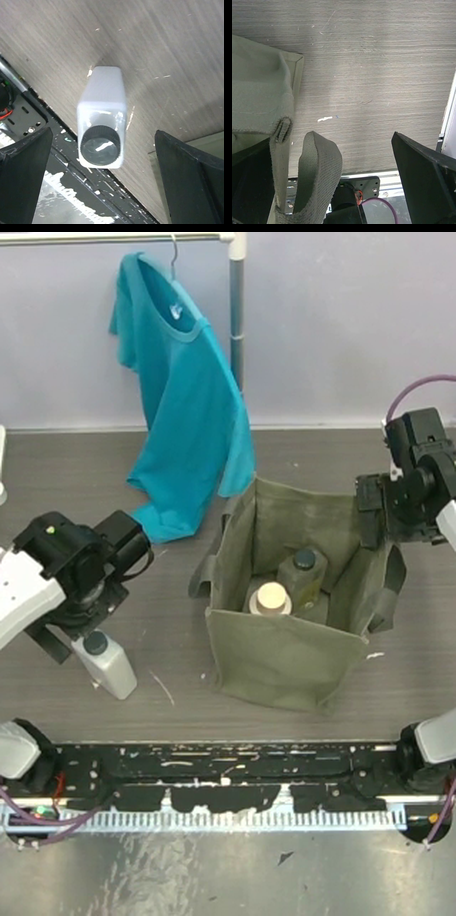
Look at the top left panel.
| 3D distance between the bottle at (101, 105) and pixel (81, 207) | 380 mm. |
| sensor-to-pixel (7, 91) distance | 305 mm. |
| measured depth of pixel (91, 135) | 149 mm. |
| depth reading for the bottle at (101, 105) | 156 mm. |
